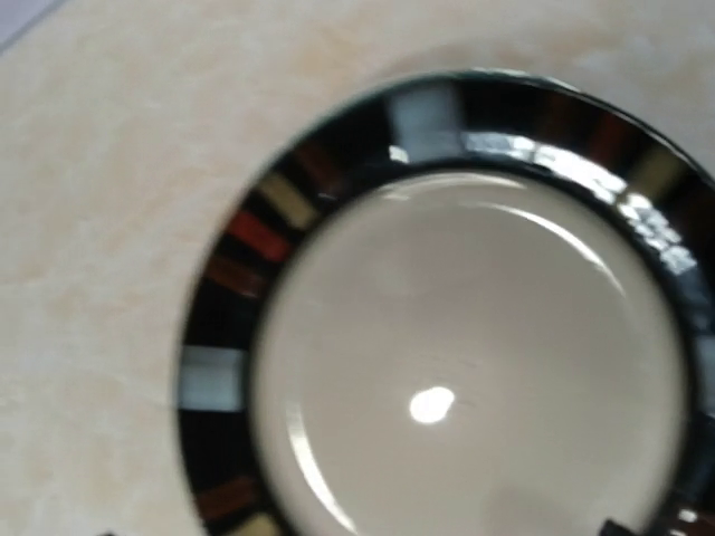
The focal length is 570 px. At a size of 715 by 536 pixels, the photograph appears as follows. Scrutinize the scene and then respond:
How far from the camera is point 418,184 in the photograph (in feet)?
0.711

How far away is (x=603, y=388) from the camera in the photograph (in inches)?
7.08

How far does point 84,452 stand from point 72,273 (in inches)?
4.24

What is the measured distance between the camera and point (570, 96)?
18.5 cm

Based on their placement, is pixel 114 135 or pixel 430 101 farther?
pixel 114 135

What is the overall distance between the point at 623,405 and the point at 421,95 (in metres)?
0.133

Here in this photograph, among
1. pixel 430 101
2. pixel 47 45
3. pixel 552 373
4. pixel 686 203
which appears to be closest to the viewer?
pixel 686 203

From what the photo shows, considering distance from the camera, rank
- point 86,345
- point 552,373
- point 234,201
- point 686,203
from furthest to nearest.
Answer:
point 86,345
point 234,201
point 552,373
point 686,203

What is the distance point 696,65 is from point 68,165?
1.170ft

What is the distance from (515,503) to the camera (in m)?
0.185

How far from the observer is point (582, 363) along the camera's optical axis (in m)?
0.184

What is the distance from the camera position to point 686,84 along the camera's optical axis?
0.203 meters

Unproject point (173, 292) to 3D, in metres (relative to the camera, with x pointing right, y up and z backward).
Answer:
(-0.093, -0.012, -0.289)

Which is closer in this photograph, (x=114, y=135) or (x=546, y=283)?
(x=546, y=283)

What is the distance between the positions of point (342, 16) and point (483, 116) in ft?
0.385

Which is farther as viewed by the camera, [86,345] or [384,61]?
[86,345]

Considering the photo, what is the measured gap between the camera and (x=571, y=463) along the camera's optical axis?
180 mm

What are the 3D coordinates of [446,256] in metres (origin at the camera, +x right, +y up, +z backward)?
(0.036, 0.005, -0.213)

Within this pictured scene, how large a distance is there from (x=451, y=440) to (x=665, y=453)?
2.88 inches

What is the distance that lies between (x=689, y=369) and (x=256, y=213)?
17.1cm

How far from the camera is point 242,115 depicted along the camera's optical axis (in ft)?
0.956

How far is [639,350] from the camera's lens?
176 mm

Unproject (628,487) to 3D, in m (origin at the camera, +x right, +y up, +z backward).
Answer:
(0.091, -0.072, -0.170)
